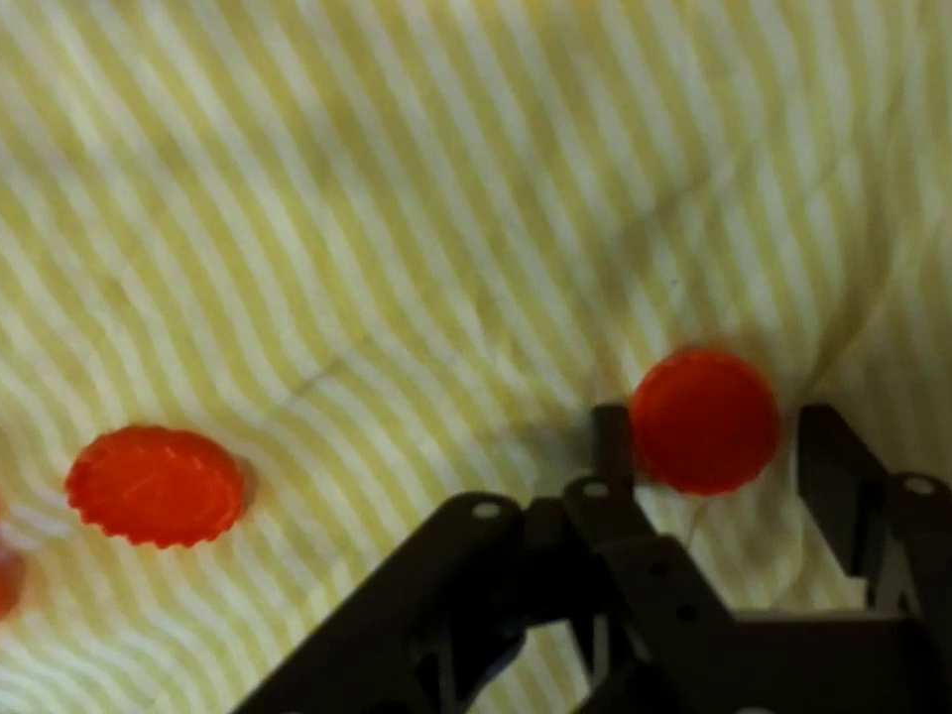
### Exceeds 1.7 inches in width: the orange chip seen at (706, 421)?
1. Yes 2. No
2

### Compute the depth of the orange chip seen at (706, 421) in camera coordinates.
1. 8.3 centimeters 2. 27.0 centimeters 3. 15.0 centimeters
3

